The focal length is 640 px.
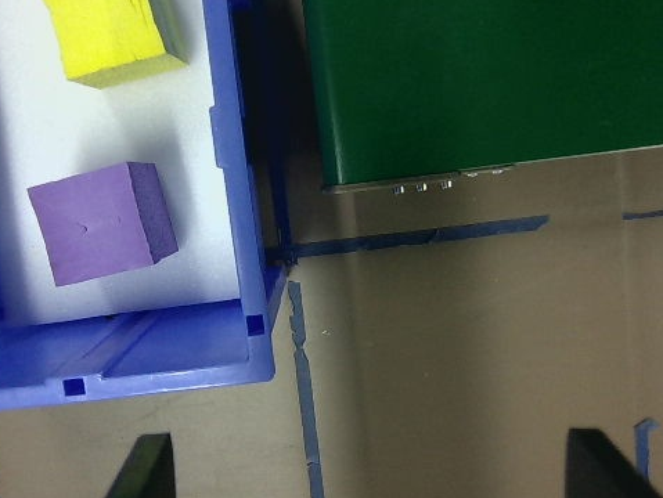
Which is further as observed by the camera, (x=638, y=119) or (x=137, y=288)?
(x=137, y=288)

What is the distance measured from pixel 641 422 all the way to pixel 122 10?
1.466ft

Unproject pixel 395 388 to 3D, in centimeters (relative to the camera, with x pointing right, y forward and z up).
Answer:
(4.6, 47.3, -10.1)

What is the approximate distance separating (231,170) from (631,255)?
0.987ft

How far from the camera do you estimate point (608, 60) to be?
0.368m

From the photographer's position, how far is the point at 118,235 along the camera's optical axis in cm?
36.1

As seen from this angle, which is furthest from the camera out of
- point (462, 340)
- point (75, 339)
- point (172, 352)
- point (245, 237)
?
point (462, 340)

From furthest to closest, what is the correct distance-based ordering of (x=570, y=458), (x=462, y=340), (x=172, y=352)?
(x=462, y=340)
(x=172, y=352)
(x=570, y=458)

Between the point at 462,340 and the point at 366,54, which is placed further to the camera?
the point at 462,340

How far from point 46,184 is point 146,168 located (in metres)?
0.059

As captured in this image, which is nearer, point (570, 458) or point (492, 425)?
point (570, 458)

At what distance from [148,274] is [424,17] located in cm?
23.9

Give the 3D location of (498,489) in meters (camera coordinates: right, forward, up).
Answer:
(0.123, 0.485, -0.177)

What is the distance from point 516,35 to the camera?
1.201 feet

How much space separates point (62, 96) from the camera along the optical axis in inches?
16.11

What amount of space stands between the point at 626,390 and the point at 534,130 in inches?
8.64

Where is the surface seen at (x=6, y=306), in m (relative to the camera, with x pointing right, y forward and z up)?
(-0.217, 0.425, -0.038)

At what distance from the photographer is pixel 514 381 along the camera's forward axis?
18.59 inches

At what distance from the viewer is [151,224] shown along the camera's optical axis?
1.230 feet

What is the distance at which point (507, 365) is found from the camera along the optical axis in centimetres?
47.1

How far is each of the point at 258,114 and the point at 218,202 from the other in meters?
0.071

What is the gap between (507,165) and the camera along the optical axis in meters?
0.379

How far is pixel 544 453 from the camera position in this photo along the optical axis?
1.578ft
